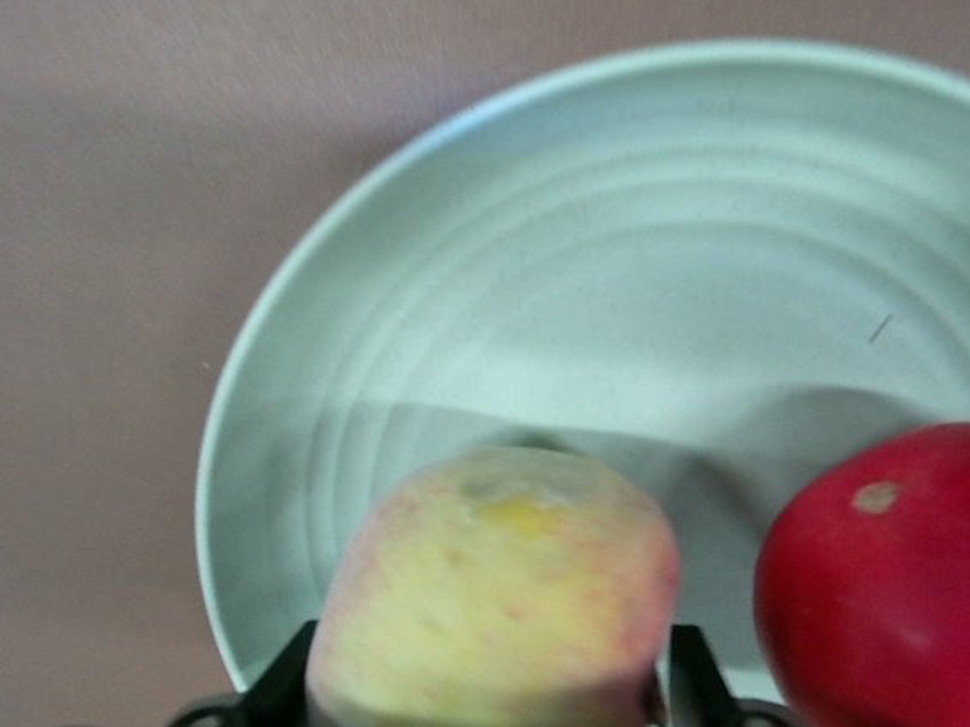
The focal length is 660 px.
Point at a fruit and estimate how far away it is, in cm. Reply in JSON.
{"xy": [496, 621], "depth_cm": 11.0}
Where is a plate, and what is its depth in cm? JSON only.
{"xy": [715, 265], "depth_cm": 14.7}
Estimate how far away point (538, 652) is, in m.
0.11
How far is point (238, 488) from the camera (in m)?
0.15
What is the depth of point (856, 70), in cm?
11.3
